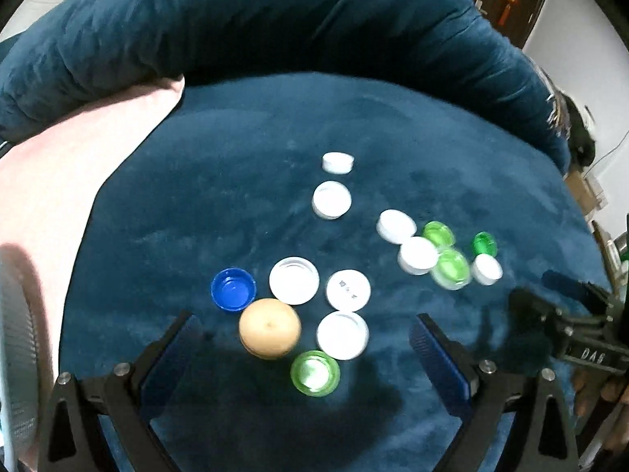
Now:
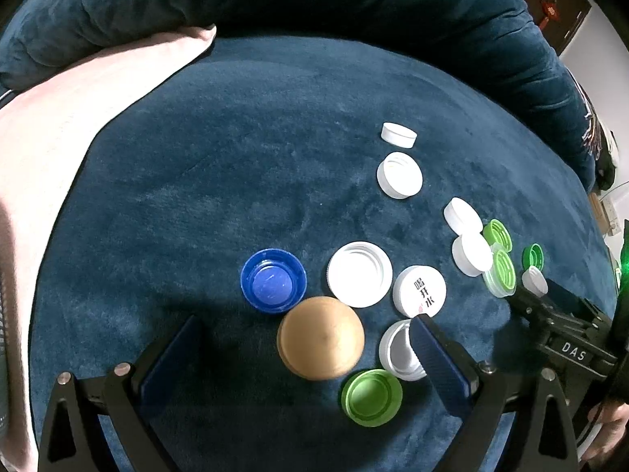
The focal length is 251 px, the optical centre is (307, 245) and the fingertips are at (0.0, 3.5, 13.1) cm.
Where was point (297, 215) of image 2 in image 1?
[248, 242]
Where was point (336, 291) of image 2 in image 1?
[276, 294]
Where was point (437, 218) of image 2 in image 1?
[368, 229]
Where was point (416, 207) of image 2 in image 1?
[347, 223]
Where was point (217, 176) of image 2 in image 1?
[192, 220]
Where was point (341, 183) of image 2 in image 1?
[282, 214]
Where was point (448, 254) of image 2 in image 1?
[376, 257]
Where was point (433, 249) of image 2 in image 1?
[361, 255]
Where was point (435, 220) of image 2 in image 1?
[366, 231]
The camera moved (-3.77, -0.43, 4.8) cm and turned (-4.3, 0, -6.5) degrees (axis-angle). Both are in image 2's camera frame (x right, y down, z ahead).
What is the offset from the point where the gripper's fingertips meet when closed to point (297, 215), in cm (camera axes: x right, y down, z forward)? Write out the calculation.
Same point in image 1: (248, 242)
Lens distortion: small
Without the rotation = (248, 242) rotated by (4.3, 0, 6.5) degrees = (250, 216)
Shift in x = 250 - 297 = -47 px
Pixels from centre = 250 - 307 = -57 px
Depth = (focal length × move right - pixels from centre × move ahead) / shift = (251 × (-3.77) - (-57) × 4.8) / (-47) = (-946.27 - (-273.6)) / (-47) = -672.67 / (-47) = 14.3 cm
Right of the camera = (x - centre x) × depth / focal length = (297 - 307) × 14.3 / 251 = -0.6 cm
Down from the camera = (y - centre y) × depth / focal length = (215 - 245) × 14.3 / 251 = -1.7 cm
From the fingertips = (right, down, depth) - fingertips = (-0.6, -1.7, 14.3) - (0.0, 3.5, 13.1) = (-0.6, -5.2, 1.2) cm
Between the fingers? no
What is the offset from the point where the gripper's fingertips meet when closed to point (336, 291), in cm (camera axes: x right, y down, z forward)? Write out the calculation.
Same point in image 1: (276, 294)
Lens distortion: small
Without the rotation = (276, 294) rotated by (4.3, 0, 6.5) degrees = (272, 271)
Shift in x = 272 - 336 = -64 px
Pixels from centre = 272 - 307 = -35 px
Depth = (focal length × move right - pixels from centre × move ahead) / shift = (251 × (-3.77) - (-35) × 4.8) / (-64) = (-946.27 - (-168)) / (-64) = -778.27 / (-64) = 12.2 cm
Right of the camera = (x - centre x) × depth / focal length = (336 - 307) × 12.2 / 251 = 1.4 cm
Down from the camera = (y - centre y) × depth / focal length = (291 - 245) × 12.2 / 251 = 2.2 cm
From the fingertips = (right, down, depth) - fingertips = (1.4, 2.2, 12.2) - (0.0, 3.5, 13.1) = (1.4, -1.3, -0.9) cm
Between the fingers? maybe
